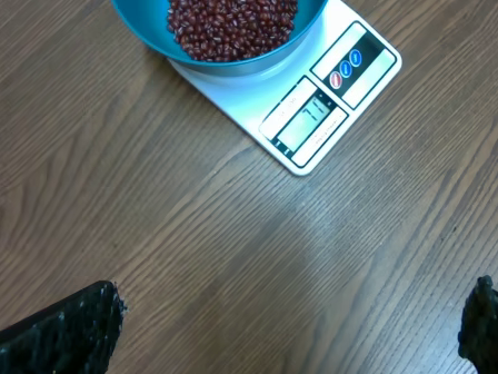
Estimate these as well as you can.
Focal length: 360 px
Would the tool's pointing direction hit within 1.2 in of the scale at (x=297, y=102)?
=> yes
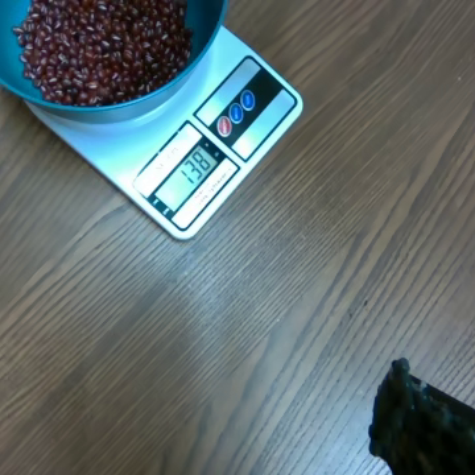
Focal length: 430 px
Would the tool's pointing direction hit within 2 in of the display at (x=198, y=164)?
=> yes
